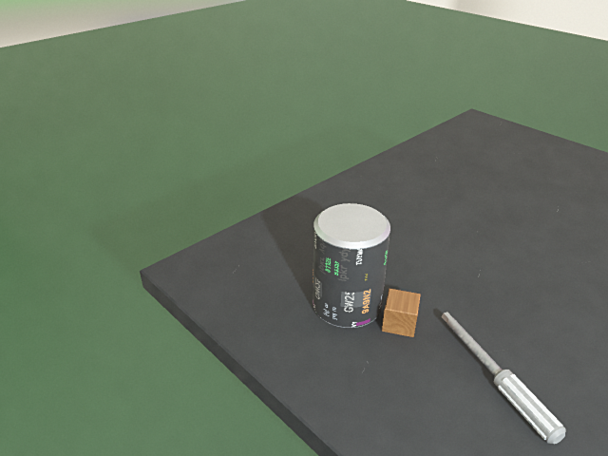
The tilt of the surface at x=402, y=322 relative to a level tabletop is 90°.
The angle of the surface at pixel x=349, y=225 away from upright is 90°.
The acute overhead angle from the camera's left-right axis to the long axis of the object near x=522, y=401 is 66°.
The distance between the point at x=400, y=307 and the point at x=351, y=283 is 6 centimeters.
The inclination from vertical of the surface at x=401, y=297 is 90°.
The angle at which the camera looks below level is 35°.
